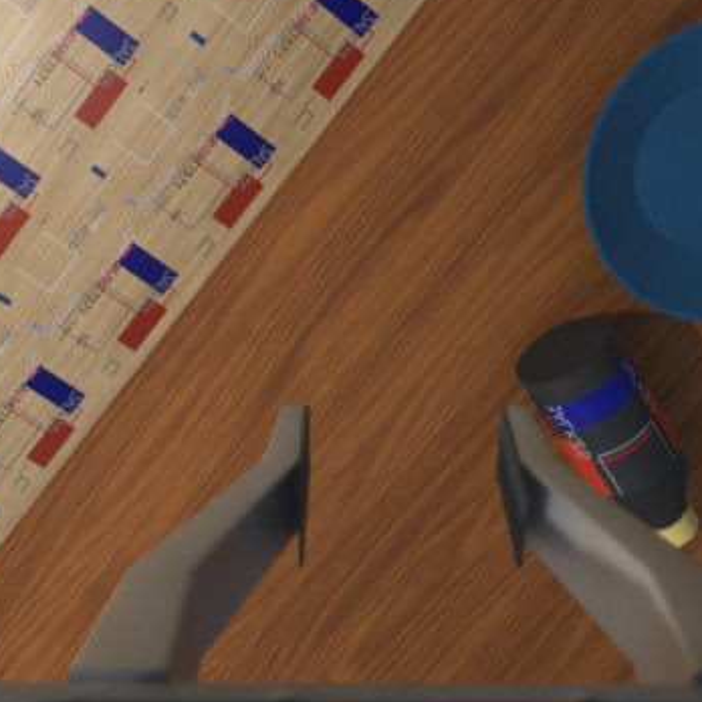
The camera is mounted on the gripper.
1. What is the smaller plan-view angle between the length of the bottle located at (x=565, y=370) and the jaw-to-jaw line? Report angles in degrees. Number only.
57
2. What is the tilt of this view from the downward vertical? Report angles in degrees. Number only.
21
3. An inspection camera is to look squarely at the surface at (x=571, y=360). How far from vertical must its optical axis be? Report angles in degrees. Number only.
89
